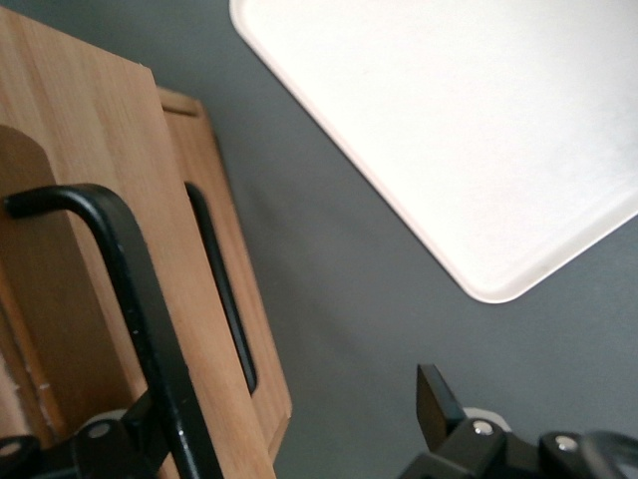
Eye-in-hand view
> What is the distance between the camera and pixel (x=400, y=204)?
14.5 inches
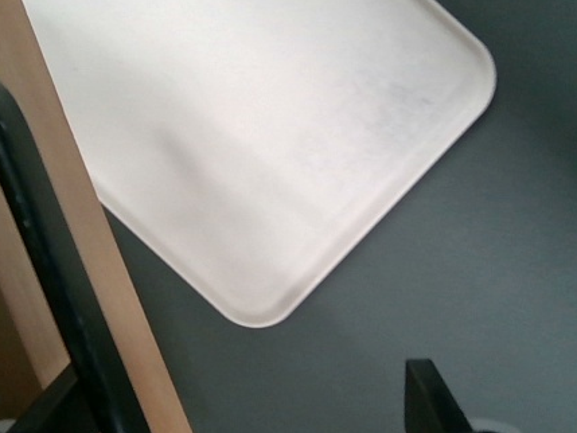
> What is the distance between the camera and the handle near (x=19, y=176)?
4.8 inches
